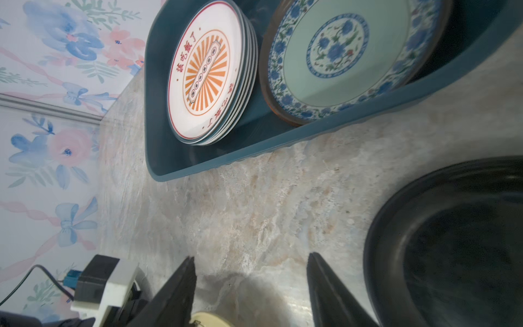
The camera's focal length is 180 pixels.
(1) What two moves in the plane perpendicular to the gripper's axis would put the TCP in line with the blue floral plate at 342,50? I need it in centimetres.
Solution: Right 8.3 centimetres, up 9.9 centimetres
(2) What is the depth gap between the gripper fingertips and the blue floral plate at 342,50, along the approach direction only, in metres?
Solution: Approximately 0.132 metres
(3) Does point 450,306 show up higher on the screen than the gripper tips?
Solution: No
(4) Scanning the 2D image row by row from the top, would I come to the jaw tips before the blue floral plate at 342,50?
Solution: No
